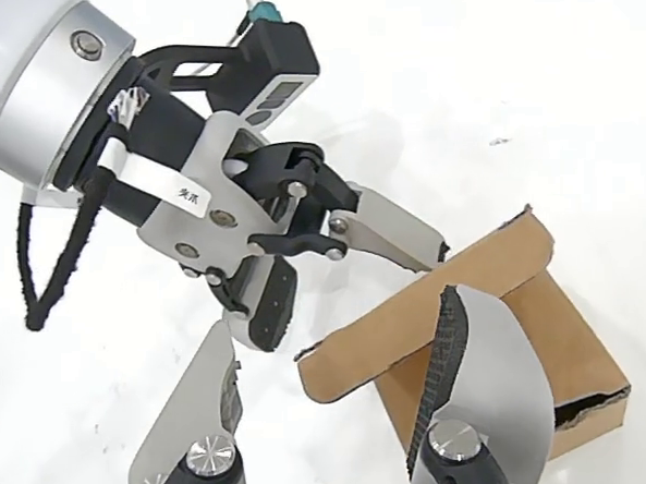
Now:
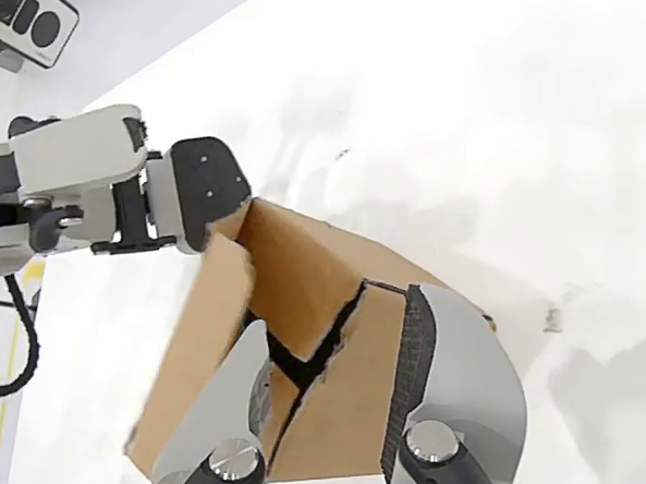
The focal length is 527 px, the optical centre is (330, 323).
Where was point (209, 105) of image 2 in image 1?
[324, 31]
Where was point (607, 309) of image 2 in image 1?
out of view
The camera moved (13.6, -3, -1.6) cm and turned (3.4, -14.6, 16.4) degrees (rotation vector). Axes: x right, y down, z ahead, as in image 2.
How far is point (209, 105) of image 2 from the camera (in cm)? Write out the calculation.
In image 1: (324, 31)
Lens distortion: too large to triangulate
Estimated depth ≈ 42.9 cm
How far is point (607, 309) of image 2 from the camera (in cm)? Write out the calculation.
In image 1: out of view, so can't triangulate
Estimated depth ≈ 18.0 cm
